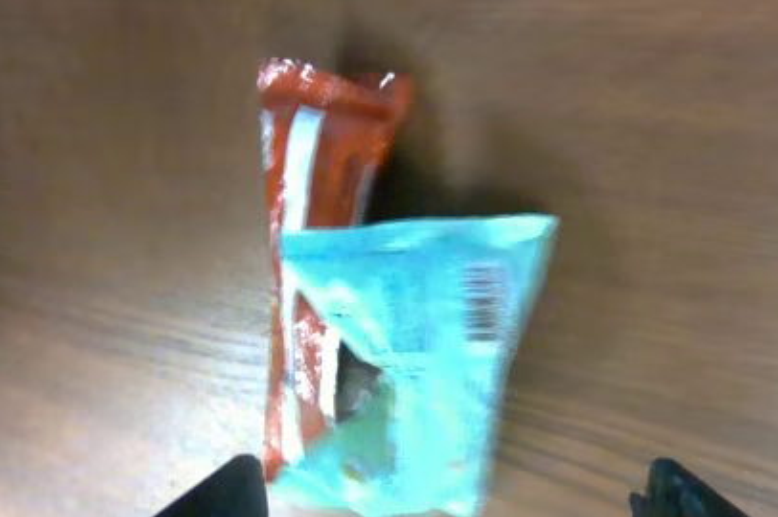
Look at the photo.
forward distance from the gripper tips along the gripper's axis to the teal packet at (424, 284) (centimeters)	10
